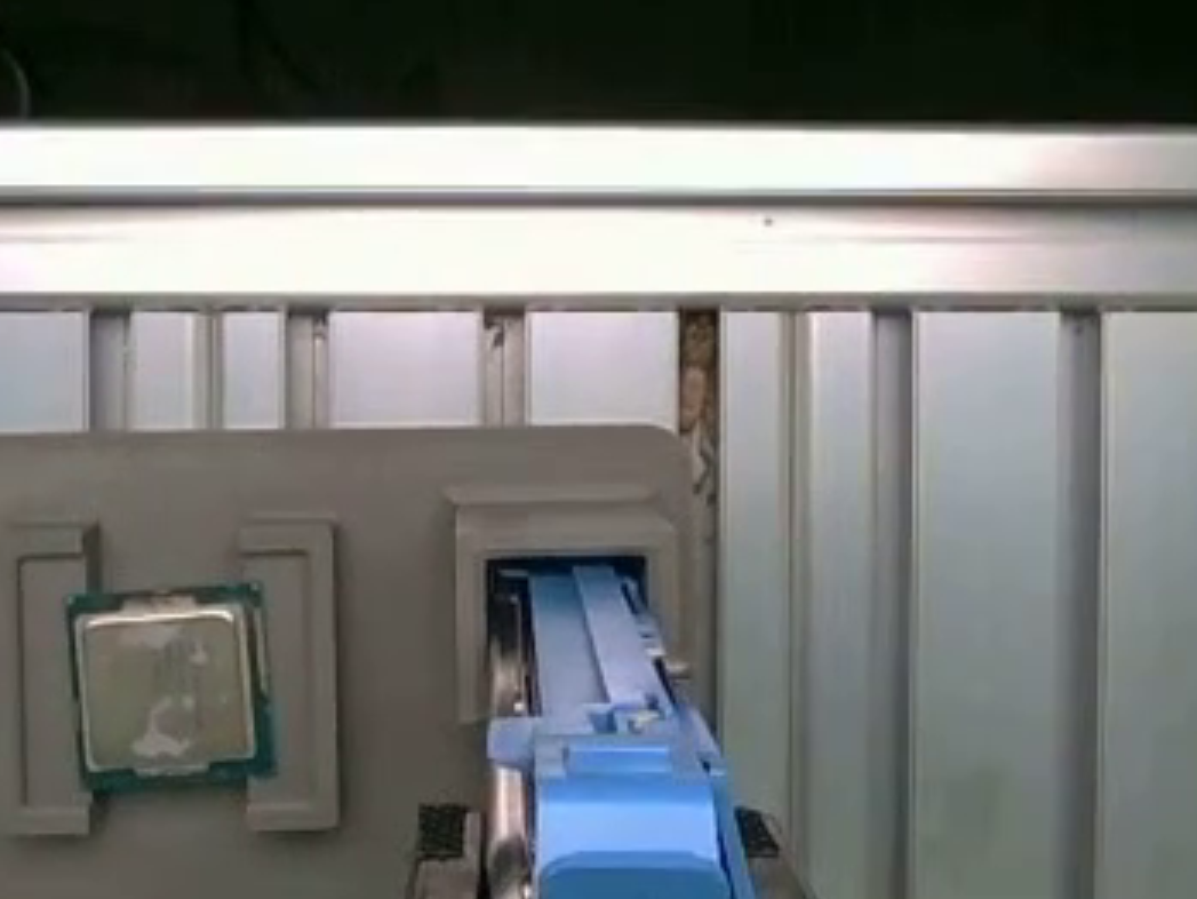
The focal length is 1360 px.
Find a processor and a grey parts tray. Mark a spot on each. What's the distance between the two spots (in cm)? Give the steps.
Processor: pixel (169, 684), depth ≈ 25.6 cm
Grey parts tray: pixel (361, 475), depth ≈ 26.9 cm
Gap in the image plane ≈ 5.2 cm
Depth gap = 26.9 - 25.6 = 1.3 cm
Straight-line distance = √(gap in the image plane² + depth gap²) = √(5.2² + 1.3²) = 5.4 cm
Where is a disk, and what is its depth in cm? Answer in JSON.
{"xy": [598, 681], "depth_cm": 17.3}
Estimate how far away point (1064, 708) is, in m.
0.283
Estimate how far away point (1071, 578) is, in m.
0.283
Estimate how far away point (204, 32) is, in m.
1.105
